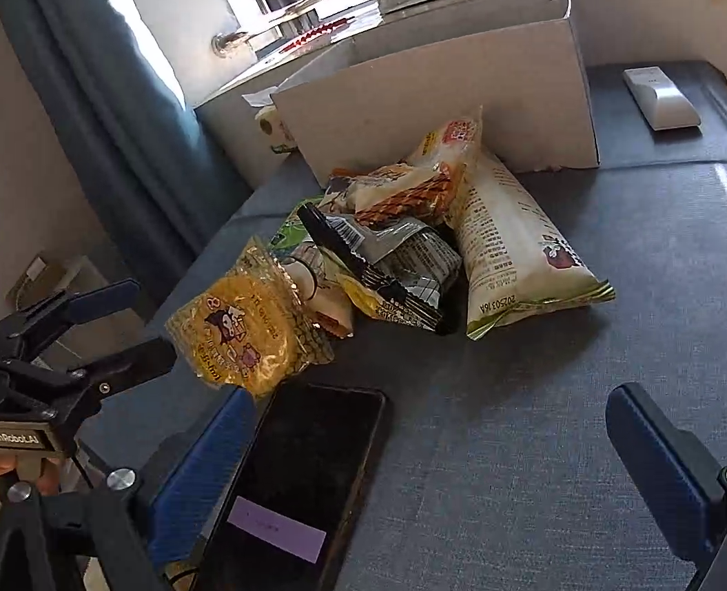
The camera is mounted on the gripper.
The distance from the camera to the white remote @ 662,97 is 26 centimetres.
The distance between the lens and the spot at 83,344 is 88 centimetres.
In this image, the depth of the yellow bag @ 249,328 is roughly 25 centimetres.
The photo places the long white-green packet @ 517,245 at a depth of 20 centimetres.
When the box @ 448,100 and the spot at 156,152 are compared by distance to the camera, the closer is the box @ 448,100.
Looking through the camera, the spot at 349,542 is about 17 centimetres away.
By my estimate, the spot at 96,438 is 32 centimetres from the camera.
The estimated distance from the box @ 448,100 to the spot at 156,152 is 61 centimetres.
